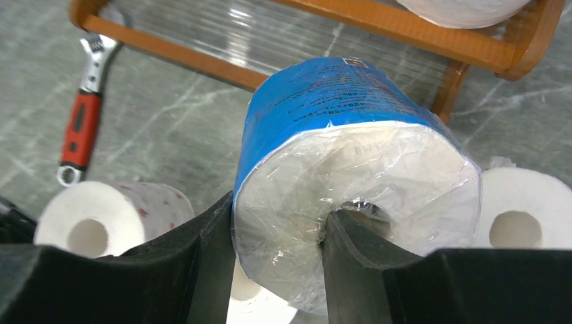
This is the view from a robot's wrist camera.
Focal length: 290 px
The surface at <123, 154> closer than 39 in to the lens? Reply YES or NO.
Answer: YES
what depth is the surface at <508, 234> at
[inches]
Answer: 9.4 in.
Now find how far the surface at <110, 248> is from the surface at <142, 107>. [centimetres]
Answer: Somewhere around 20.6 cm.
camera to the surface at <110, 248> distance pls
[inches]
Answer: Roughly 10.5 in.
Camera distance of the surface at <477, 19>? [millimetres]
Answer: Approximately 196 mm.
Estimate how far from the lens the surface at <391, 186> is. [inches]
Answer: Maybe 4.3 in.
